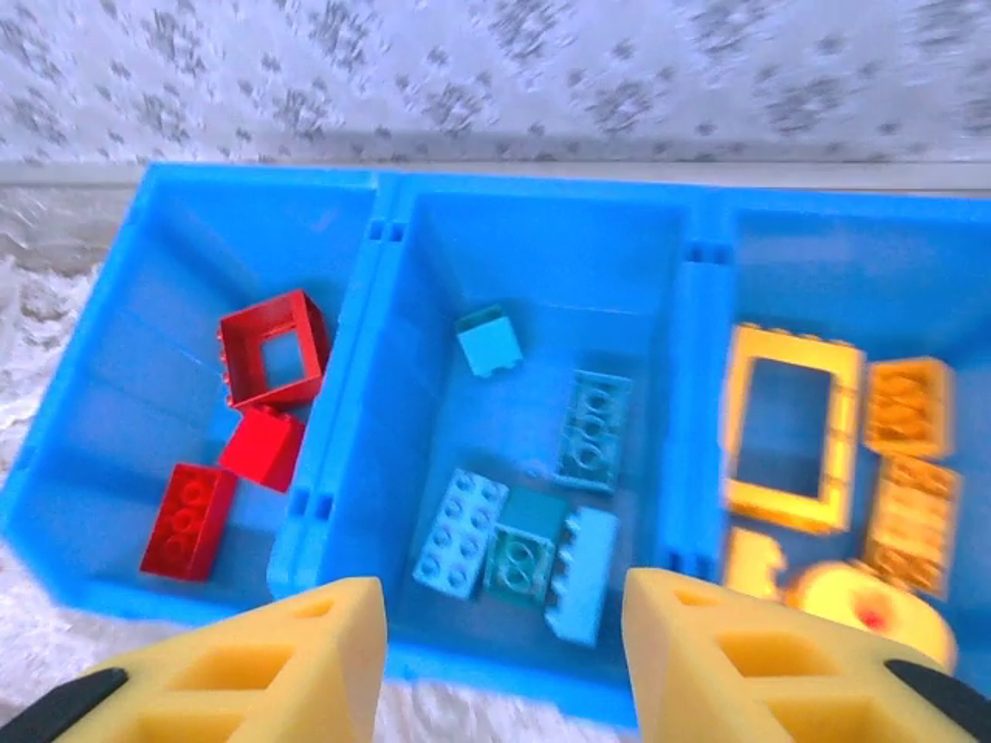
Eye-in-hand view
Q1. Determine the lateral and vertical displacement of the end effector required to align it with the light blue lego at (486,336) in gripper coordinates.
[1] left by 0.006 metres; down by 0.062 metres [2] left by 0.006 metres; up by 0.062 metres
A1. 1

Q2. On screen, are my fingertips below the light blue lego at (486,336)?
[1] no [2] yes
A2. 2

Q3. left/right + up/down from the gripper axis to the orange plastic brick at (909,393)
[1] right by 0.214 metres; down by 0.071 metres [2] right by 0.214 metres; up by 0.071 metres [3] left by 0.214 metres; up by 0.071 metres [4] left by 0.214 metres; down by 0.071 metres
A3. 1

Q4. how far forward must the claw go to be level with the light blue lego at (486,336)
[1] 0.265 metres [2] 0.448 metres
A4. 1

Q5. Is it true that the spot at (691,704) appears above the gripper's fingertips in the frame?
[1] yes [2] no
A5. 2

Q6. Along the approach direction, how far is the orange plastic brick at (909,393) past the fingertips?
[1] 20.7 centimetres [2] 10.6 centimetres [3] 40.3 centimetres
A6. 1

